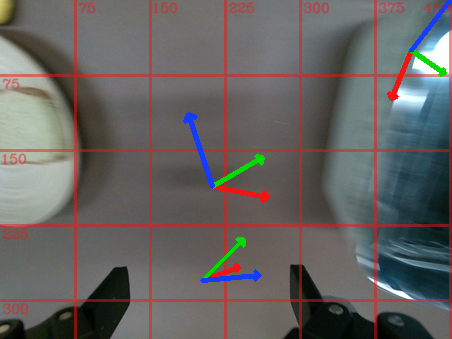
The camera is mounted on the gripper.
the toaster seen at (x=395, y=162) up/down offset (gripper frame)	6 centimetres up.
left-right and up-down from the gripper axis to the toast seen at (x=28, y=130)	30 centimetres to the left, 9 centimetres up.
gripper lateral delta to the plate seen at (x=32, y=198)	32 centimetres to the left.
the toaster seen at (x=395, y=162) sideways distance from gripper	14 centimetres to the right.
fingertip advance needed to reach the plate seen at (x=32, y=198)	29 centimetres.
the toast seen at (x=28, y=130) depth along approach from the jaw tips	27 centimetres.
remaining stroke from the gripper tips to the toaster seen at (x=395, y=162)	5 centimetres.
